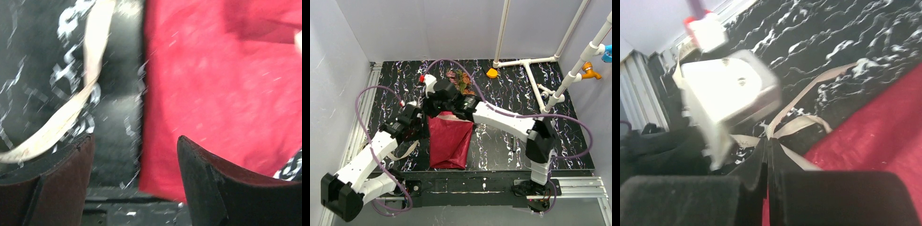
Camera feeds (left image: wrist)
Input: Between pixel (260, 92) and the flat beige fabric ribbon @ (95, 49), what's the distance (cm)? Answer in JSON.
Output: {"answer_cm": 17.9}
Input: Give me the depth of the flat beige fabric ribbon @ (95, 49). I need it in cm. Answer in JSON.
Output: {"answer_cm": 21.2}
Input: Who's closer to the camera, pixel (29, 82) or pixel (133, 124)? Answer in JSON.
Output: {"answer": "pixel (29, 82)"}
Input: Pixel (62, 123) is how far from the camera (cm)? Answer in JSON.
Output: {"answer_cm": 22.1}
Input: Give me the range from the camera to pixel (100, 102). I need it in cm. Answer in JSON.
Output: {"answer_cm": 23.5}
Input: Pixel (260, 92) is less than 11cm from camera, true? Answer in JSON.
Output: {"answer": false}
